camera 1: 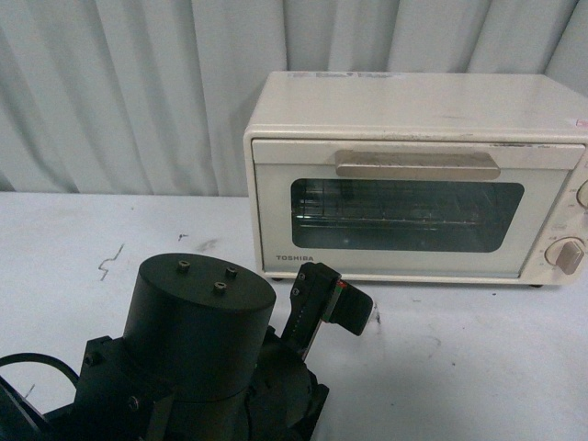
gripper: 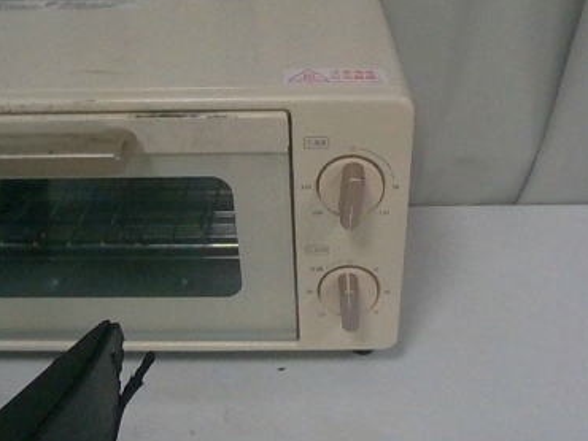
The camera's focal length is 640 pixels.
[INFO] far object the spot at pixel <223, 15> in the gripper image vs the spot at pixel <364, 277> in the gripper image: spot at pixel <223, 15> in the gripper image
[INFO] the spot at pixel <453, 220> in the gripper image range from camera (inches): 23
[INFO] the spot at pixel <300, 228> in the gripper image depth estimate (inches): 14
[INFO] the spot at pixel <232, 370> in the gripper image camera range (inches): 17
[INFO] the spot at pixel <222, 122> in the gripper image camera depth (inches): 13
